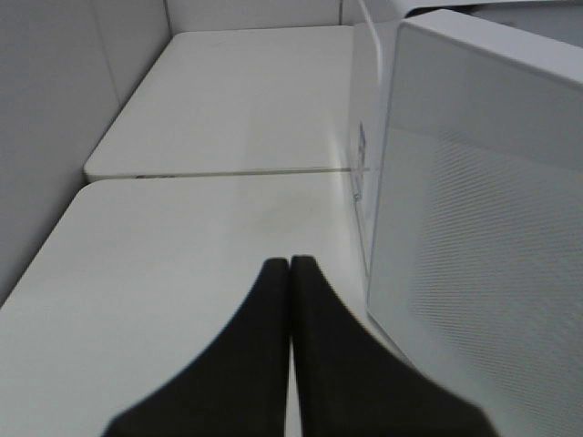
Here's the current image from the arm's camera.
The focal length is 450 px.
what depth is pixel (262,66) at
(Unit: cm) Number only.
86.4
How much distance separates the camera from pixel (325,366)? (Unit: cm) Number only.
7.0
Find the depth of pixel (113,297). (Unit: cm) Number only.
42.5
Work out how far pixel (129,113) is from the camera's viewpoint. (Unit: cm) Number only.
72.8
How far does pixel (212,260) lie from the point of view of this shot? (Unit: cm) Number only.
45.6
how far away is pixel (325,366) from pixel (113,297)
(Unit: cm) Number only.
40.0
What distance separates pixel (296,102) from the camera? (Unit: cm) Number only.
73.2
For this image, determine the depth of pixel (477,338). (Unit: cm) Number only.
27.0
